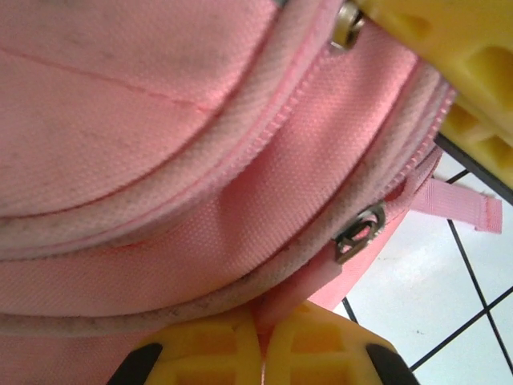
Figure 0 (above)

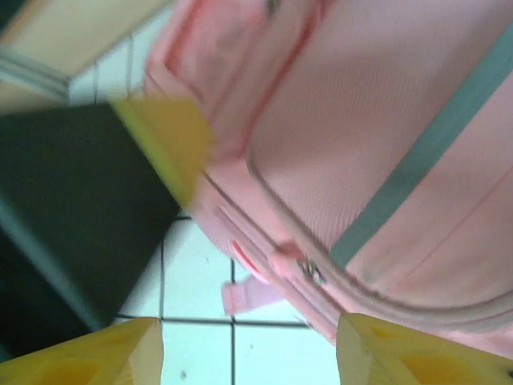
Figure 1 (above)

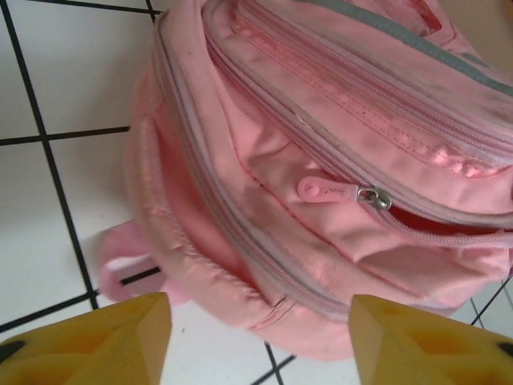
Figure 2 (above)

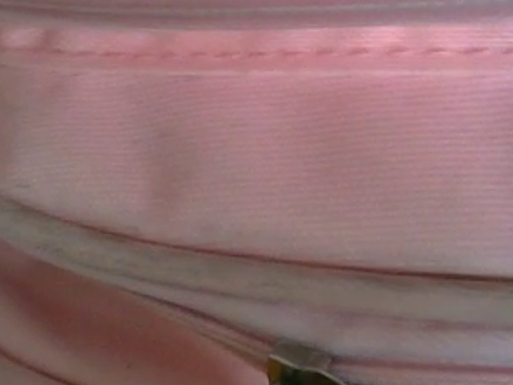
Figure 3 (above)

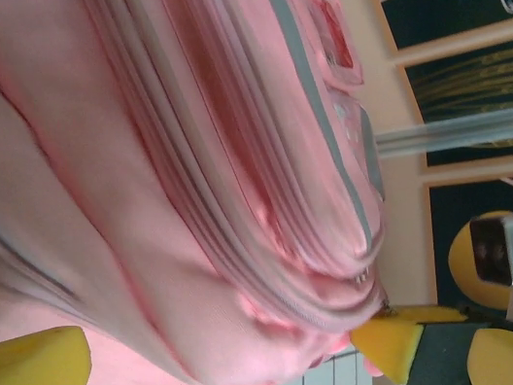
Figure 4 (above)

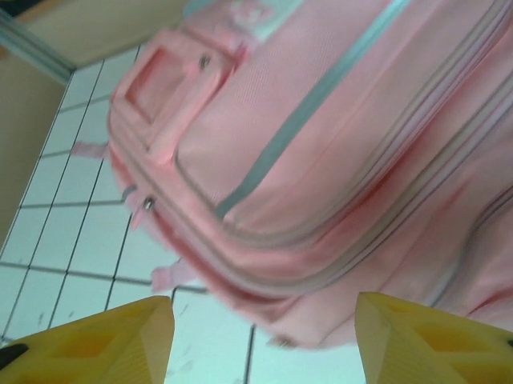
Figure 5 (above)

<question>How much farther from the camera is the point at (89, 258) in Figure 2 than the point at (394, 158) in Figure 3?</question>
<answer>10.3 cm</answer>
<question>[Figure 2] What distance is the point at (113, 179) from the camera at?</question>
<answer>20.8 cm</answer>
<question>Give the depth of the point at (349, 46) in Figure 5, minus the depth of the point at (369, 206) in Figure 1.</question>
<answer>4.8 cm</answer>
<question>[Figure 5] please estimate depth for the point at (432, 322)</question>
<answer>7.0 cm</answer>
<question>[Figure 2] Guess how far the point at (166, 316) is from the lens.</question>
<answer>9.1 cm</answer>
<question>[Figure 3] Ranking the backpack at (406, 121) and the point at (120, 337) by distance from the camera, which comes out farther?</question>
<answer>The point at (120, 337)</answer>
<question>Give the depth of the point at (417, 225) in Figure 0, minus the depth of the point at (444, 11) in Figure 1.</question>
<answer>6.5 cm</answer>
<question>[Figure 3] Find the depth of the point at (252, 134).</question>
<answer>9.3 cm</answer>
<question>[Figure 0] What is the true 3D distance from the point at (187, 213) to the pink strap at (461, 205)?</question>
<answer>23.3 cm</answer>
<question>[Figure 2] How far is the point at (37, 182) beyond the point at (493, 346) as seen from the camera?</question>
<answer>12.2 cm</answer>
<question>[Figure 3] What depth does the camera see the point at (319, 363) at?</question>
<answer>8.5 cm</answer>
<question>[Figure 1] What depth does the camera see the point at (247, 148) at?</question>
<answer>21.0 cm</answer>
